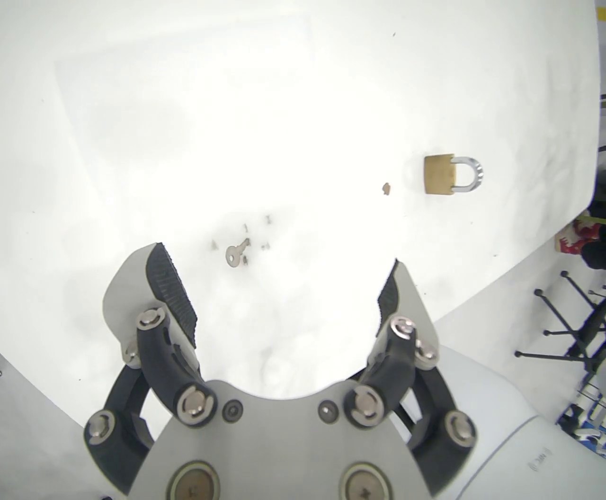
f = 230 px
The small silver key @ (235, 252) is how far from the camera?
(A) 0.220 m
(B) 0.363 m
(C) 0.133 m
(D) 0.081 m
(A)

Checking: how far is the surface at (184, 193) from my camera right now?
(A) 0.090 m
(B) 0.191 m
(B)

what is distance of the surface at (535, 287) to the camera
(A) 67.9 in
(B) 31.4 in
(A)

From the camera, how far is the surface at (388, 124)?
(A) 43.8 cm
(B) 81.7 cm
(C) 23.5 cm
(C)

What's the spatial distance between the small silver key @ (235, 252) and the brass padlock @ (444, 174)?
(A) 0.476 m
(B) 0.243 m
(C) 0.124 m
(B)

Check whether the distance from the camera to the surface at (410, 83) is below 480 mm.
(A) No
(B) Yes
(B)

